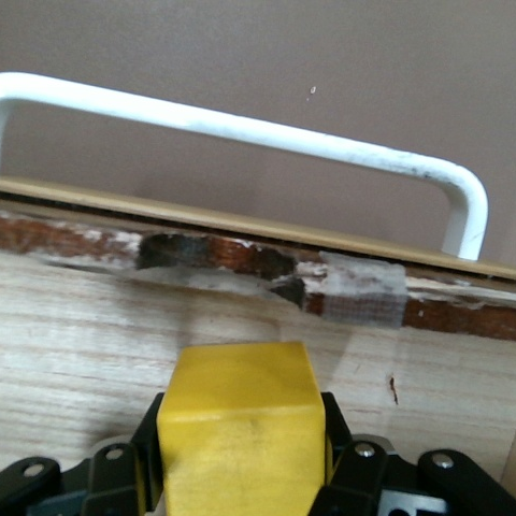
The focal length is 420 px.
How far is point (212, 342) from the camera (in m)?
0.167
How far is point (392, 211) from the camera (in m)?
0.284
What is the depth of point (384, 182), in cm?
27.8
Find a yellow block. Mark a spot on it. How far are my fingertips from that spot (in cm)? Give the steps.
Where the fingertips would meet: pixel (246, 411), depth ≈ 16.4 cm
Yellow block: pixel (241, 429), depth ≈ 12.4 cm
Ahead = object depth − fingertip depth = 12.4 − 16.4 = -4.0 cm
Right of the fingertips ≈ 0.1 cm
Down from the fingertips ≈ -0.9 cm
Straight-line distance = √(ahead² + right² + down²) = √((-4.0)² + 0.1² + (-0.9)²) = 4.1 cm
